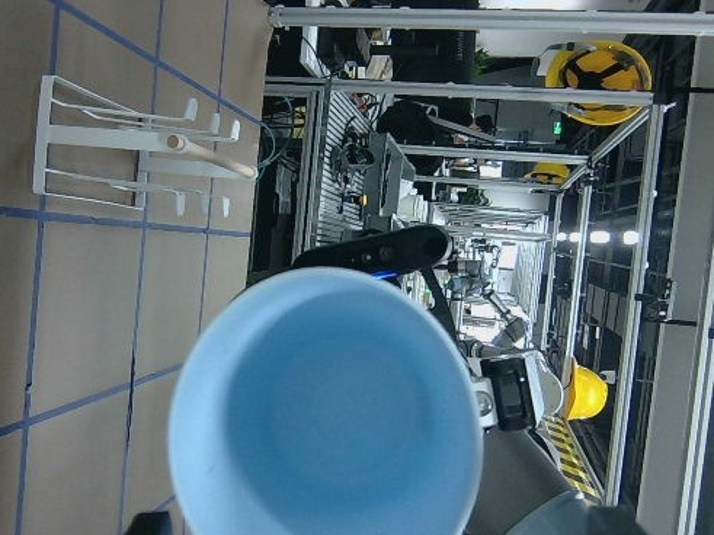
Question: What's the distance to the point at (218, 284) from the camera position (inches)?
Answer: Roughly 51.5 in

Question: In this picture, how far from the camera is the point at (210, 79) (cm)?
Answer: Roughly 117.4 cm

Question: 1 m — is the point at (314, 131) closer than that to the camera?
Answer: Nope

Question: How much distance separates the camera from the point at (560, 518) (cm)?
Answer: Roughly 42.2 cm

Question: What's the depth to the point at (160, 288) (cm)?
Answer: Roughly 106.3 cm

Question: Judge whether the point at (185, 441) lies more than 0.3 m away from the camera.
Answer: Nope

